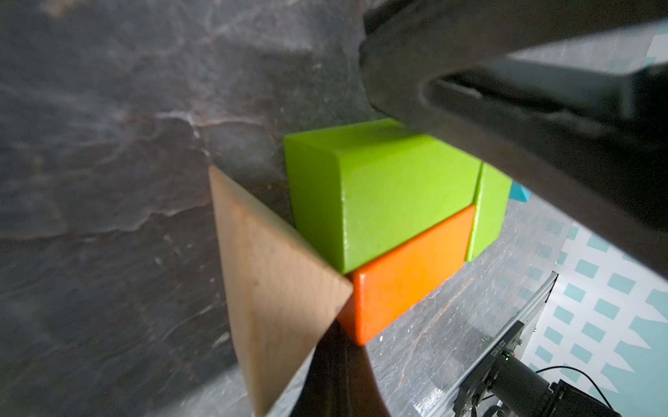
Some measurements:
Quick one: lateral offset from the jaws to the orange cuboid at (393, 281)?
1.8 cm right
